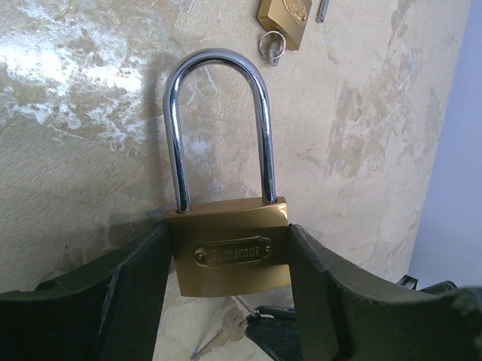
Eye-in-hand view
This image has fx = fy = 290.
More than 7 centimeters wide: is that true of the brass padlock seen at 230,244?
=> No
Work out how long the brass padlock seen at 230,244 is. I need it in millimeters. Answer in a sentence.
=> The physical length of the brass padlock seen at 230,244 comes to roughly 114 millimeters.
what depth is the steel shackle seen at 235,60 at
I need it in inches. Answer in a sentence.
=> From the viewpoint of this photo, the steel shackle seen at 235,60 is 4.8 inches away.
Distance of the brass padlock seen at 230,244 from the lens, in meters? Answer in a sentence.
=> The distance between the lens and the brass padlock seen at 230,244 is 0.137 meters.
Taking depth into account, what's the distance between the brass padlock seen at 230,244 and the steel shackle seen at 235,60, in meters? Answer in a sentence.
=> The Euclidean distance from the brass padlock seen at 230,244 to the steel shackle seen at 235,60 measures 0.081 meters.
